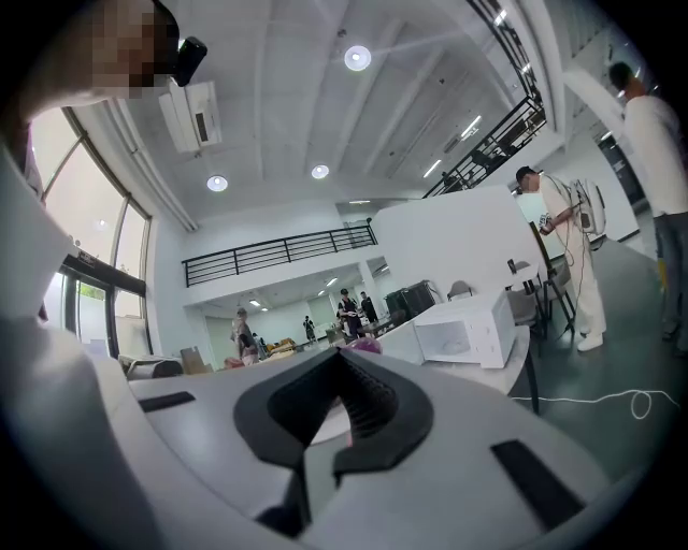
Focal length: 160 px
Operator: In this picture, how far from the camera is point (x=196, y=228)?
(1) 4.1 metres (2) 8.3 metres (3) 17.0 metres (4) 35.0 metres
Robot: 1
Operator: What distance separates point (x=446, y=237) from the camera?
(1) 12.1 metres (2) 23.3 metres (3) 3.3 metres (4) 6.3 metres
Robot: 3
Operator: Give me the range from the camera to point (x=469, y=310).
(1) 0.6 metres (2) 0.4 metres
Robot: 1
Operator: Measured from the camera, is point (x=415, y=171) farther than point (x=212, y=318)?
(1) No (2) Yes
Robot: 2
